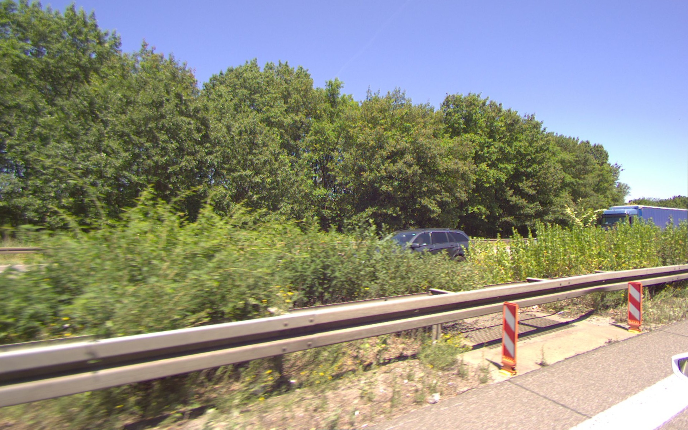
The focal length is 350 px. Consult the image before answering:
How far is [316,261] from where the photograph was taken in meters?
4.26

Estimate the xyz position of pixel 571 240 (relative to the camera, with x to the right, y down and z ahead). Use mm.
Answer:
(4597, 461, 7209)

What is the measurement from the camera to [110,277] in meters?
3.13

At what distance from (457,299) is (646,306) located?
3.75 meters

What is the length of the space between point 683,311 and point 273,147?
27486 mm

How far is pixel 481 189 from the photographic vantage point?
177 feet

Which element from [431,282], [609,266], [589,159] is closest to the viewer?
[431,282]

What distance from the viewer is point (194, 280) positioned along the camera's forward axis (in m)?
2.81

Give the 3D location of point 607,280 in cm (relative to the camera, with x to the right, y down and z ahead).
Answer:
(421, 97, 568)

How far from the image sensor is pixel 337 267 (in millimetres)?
4280

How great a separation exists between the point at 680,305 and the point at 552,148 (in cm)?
5951

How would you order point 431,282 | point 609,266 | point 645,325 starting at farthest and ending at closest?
1. point 609,266
2. point 645,325
3. point 431,282

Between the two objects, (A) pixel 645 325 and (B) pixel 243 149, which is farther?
(B) pixel 243 149

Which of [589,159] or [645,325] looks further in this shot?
[589,159]

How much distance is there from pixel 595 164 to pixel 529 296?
86.3 m

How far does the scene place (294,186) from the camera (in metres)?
35.6

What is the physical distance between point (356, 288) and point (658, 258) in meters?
6.80

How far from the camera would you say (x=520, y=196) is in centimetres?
4789

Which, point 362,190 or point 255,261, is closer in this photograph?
point 255,261

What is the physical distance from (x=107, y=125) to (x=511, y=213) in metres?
46.9

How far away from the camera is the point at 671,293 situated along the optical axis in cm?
723

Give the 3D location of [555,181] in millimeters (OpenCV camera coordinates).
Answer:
(29775, -4989, 50229)

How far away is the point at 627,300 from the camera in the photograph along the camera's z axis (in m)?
5.18
